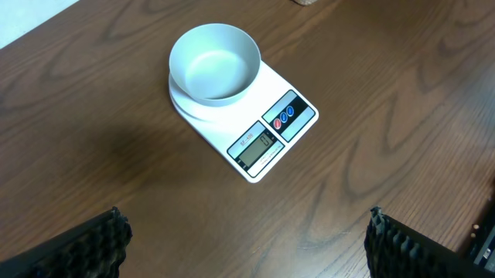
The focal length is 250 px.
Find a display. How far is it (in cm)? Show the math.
Pixel: (264, 142)
Endpoints: (243, 162), (268, 137)
Size in the image = √((268 − 243)² + (162 − 137)²) = 35 px
Actual size ≈ 5.1 cm
Depth = focal length × actual size ÷ size in the image = 250 × 5.1 ÷ 35 = 36.4 cm
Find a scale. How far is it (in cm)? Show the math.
Pixel: (251, 128)
Endpoints: (204, 138), (271, 69)
Size in the image = √((271 − 204)² + (138 − 69)²) = 96 px
Actual size ≈ 15.3 cm
Depth = focal length × actual size ÷ size in the image = 250 × 15.3 ÷ 96 = 39.8 cm
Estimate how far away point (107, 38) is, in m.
0.433
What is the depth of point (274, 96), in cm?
38.4
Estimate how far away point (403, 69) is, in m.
0.436
